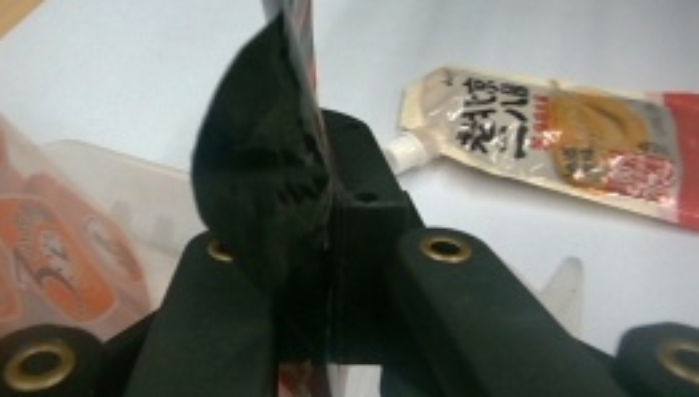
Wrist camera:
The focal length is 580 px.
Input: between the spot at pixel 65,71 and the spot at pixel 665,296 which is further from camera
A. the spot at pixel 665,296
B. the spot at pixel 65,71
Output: B.
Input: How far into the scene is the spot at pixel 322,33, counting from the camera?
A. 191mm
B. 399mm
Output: B.
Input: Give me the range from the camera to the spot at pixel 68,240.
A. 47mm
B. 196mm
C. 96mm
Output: B.
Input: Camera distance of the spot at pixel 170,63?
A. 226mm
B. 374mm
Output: B.
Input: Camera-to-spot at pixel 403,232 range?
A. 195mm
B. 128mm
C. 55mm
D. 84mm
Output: D.
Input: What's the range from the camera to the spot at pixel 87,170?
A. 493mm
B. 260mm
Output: B.
